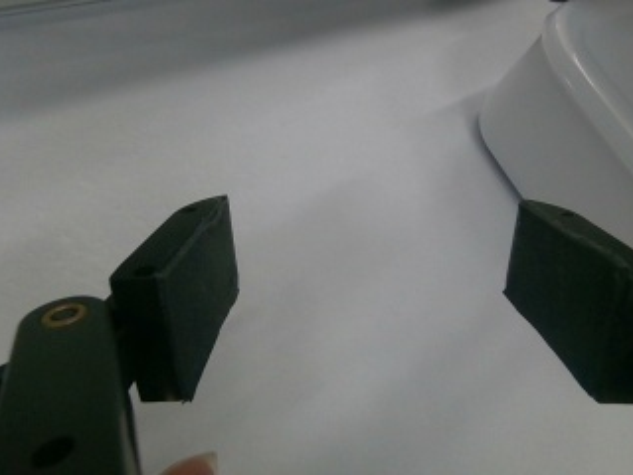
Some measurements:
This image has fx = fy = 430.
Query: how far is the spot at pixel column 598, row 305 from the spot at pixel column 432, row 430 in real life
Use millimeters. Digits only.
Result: 93
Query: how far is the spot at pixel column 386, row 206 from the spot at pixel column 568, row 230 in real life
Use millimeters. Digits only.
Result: 103
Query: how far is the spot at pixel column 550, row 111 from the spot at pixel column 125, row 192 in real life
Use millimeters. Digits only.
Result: 168
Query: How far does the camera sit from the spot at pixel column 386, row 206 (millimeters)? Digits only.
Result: 184
